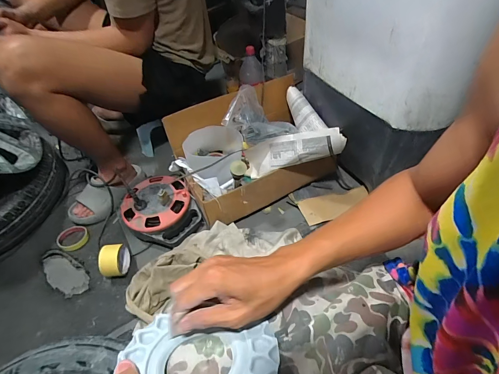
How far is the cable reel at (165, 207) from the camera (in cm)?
90.4
